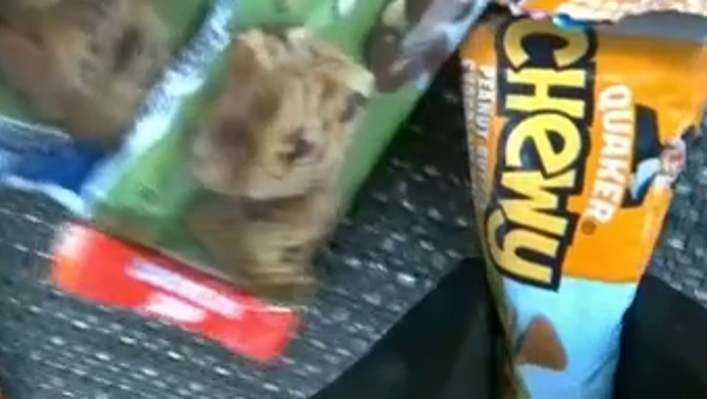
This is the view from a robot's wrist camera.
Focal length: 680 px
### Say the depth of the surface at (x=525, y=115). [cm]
7.9 centimetres

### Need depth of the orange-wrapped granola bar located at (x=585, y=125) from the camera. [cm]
7.6 centimetres

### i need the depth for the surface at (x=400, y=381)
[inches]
2.6 inches

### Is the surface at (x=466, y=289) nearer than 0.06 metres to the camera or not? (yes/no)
No

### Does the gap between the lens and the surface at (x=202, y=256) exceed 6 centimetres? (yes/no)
Yes

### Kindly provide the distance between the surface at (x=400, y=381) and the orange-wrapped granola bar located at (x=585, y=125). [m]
0.036 metres

